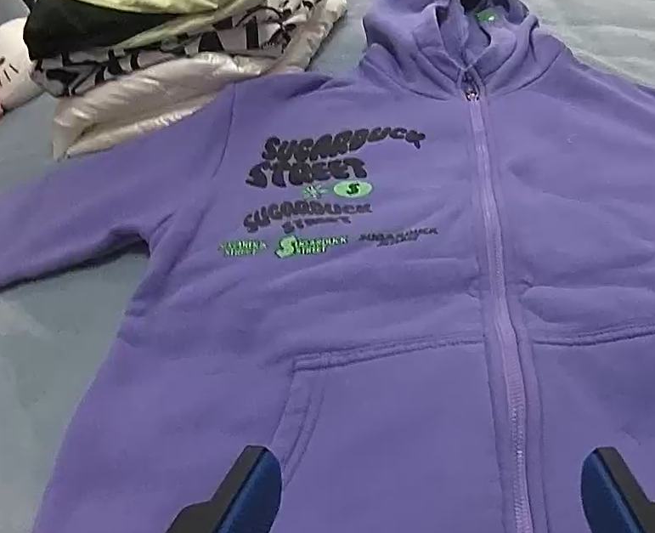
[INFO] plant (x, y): Plant not found.
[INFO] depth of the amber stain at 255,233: No amber stain in this image.
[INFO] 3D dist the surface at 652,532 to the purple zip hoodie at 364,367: 22cm.
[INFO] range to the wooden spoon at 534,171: Not in frame.
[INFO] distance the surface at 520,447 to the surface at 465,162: 26cm.
